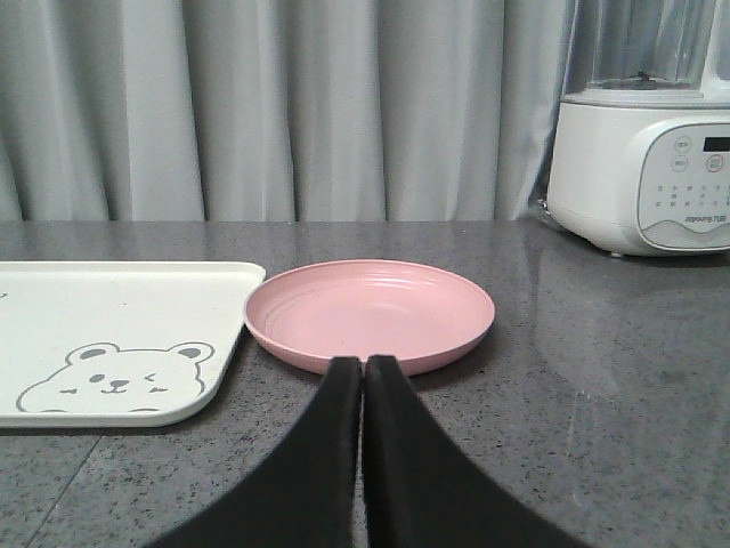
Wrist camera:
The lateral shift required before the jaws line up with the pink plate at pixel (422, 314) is 5 centimetres right.
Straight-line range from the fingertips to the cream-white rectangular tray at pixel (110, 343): 37 centimetres.
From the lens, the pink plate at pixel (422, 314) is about 48 centimetres away.
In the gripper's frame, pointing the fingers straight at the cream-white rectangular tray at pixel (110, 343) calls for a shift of 19 centimetres left and 15 centimetres down.
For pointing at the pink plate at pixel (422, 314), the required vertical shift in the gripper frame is down.
